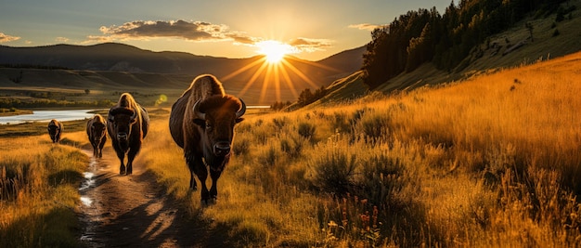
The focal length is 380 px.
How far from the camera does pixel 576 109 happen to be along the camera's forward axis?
8828mm

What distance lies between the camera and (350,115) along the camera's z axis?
16.5 meters

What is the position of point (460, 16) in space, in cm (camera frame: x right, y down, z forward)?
(2669, -1687, 6031)

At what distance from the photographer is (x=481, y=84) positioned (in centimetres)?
1706

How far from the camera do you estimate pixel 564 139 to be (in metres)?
6.93

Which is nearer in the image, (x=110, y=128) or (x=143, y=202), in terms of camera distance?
(x=143, y=202)

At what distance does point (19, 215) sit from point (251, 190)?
4.37m

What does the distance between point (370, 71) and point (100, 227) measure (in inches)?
2365

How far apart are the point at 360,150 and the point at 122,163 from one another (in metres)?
10.2

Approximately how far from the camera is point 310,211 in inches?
256

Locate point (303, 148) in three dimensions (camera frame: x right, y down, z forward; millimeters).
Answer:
(433, 776, 12367)

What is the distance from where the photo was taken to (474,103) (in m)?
12.3

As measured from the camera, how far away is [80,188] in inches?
452

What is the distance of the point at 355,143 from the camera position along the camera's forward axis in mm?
8375

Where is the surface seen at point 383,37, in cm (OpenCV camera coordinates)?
(1645, -1523, 6788)

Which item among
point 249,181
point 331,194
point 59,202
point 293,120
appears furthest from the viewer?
point 293,120

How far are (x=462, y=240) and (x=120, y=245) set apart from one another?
17.2ft

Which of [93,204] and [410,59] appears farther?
[410,59]

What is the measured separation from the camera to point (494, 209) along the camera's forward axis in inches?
193

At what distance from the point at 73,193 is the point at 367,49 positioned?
6831 centimetres

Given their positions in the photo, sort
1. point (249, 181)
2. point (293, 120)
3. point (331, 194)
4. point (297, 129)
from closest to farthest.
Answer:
point (331, 194) < point (249, 181) < point (297, 129) < point (293, 120)

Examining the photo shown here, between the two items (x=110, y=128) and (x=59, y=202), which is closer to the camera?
(x=59, y=202)

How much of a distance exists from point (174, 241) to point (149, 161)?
1071 cm
